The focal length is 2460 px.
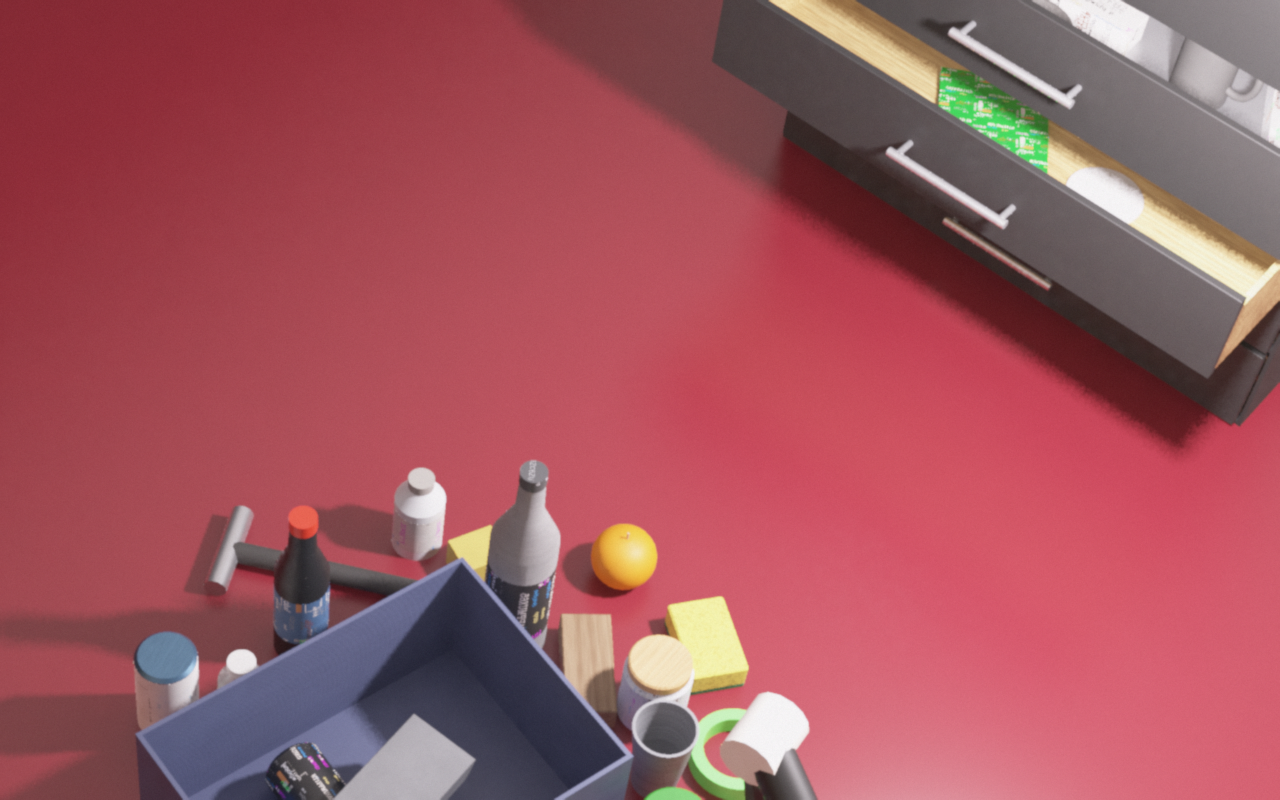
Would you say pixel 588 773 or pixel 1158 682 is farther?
pixel 1158 682

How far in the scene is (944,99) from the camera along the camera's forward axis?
301.3cm

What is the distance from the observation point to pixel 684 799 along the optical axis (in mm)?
2558

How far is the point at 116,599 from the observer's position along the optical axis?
275.2 centimetres

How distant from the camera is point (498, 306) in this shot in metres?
3.103

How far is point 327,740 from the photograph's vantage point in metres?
2.663

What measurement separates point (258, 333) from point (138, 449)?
9.04 inches

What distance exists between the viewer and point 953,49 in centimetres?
285.8

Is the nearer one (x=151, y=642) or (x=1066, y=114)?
(x=151, y=642)

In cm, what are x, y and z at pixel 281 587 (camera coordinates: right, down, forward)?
(-38.3, 20.1, 262.6)

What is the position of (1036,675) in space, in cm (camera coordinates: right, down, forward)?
(45.8, 31.8, 283.4)

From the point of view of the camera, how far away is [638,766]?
2.624m

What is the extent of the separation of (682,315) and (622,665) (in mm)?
546

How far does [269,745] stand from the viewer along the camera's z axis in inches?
103.74

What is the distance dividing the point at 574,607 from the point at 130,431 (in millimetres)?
571

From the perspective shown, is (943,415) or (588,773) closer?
(588,773)

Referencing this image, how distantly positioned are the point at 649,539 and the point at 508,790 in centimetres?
34.7
